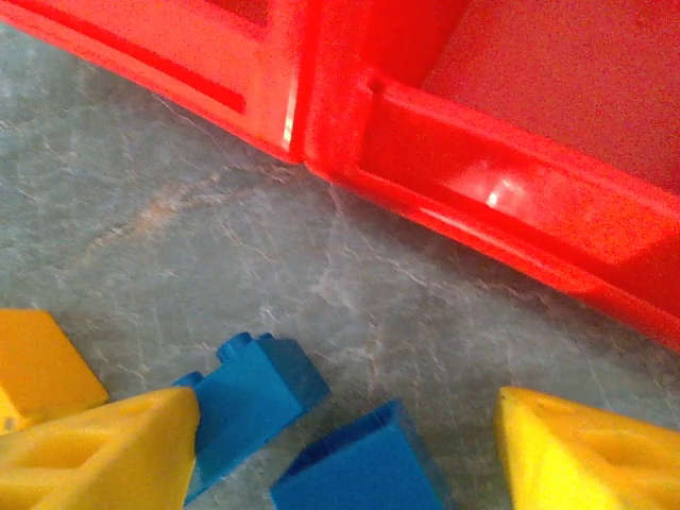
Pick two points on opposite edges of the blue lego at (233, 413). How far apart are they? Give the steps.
Actual size ≈ 2.0 cm
Edge pixels: (205, 376), (259, 447)
Size in pixels = √((259 − 205)² + (447 − 376)²) = 89 px
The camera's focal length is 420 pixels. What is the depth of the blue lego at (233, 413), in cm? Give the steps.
Depth = focal length × actual size / size in pixels = 420 × 2.0 / 89 = 9.4 cm
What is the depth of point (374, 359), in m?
0.120
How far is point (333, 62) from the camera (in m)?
0.081
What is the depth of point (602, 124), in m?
0.119
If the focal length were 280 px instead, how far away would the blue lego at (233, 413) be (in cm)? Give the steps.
Depth = focal length × actual size / size in pixels = 280 × 2.0 / 89 = 6.3 cm
